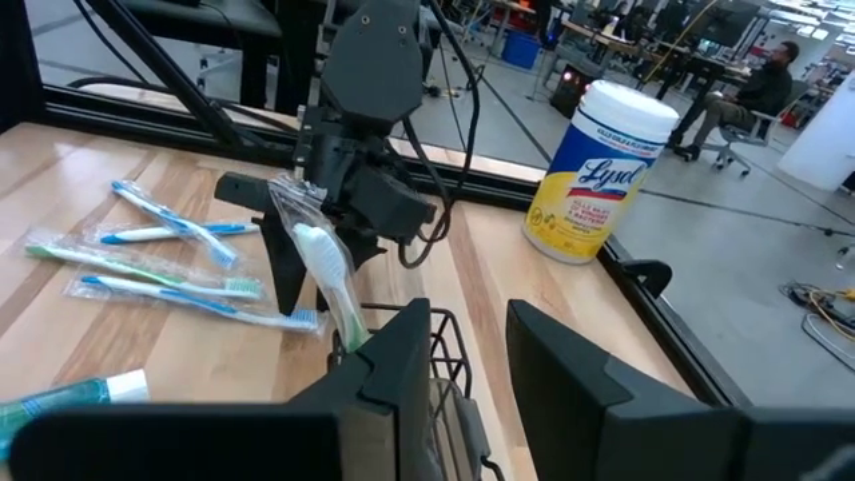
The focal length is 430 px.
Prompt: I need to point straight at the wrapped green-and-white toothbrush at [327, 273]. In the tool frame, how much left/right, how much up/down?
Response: The gripper should go 5.3 centimetres left and 2.1 centimetres down.

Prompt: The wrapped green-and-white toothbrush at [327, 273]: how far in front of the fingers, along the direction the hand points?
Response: Close to 7.2 centimetres.

